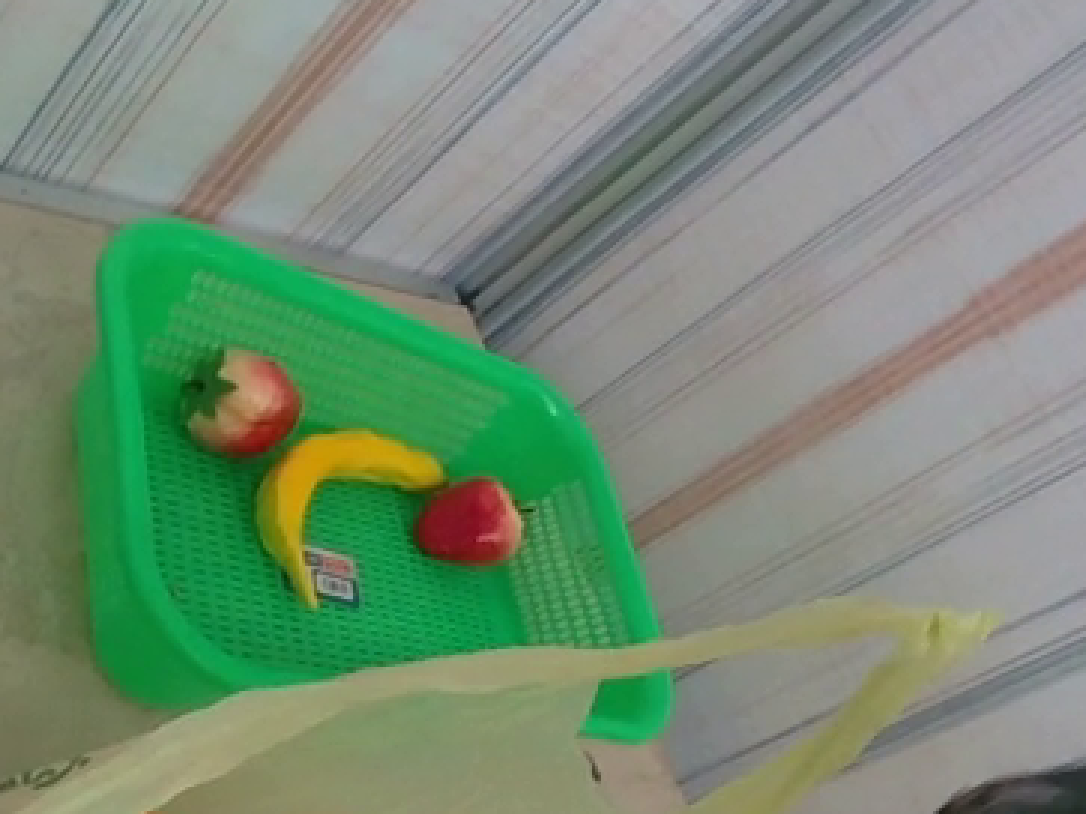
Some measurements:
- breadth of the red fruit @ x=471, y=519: 7 centimetres
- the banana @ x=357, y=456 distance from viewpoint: 72 centimetres
